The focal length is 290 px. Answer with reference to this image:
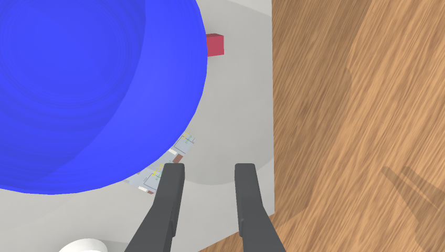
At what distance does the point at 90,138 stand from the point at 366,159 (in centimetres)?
48.0

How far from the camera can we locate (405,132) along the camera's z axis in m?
0.50

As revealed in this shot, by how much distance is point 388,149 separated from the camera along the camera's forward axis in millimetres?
517

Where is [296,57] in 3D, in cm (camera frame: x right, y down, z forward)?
(18.6, -17.0, 73.7)

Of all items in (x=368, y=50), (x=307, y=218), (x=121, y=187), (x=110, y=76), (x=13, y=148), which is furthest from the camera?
(x=307, y=218)

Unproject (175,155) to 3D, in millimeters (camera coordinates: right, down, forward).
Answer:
(-56, 35, 351)

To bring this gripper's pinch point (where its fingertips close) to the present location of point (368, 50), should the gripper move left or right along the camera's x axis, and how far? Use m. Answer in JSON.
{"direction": "right", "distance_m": 0.294}

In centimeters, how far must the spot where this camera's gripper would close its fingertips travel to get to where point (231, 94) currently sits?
23.2

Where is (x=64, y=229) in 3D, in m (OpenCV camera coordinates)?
(-0.172, 0.113, 0.321)

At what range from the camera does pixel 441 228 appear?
0.44 metres

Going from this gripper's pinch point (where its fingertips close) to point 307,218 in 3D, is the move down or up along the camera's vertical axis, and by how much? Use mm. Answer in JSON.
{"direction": "down", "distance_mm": 178}

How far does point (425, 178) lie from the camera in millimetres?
464

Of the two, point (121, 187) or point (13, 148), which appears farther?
point (121, 187)

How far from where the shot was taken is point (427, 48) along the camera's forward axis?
495 mm

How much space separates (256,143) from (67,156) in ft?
0.78

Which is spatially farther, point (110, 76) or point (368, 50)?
point (368, 50)

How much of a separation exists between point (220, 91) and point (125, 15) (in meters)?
0.13

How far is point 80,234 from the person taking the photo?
13.08 inches

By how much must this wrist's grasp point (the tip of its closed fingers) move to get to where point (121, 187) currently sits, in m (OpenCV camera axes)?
(-0.109, 0.050, 0.201)

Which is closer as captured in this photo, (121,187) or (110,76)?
(110,76)

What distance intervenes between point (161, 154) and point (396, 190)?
43.0 centimetres

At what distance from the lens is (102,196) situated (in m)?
0.33

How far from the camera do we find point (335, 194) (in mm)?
587

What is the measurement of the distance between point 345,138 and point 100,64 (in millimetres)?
486

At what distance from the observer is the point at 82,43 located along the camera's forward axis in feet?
0.84

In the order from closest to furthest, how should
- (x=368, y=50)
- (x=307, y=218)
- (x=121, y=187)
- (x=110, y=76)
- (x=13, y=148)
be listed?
(x=13, y=148) → (x=110, y=76) → (x=121, y=187) → (x=368, y=50) → (x=307, y=218)

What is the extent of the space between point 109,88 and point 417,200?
482mm
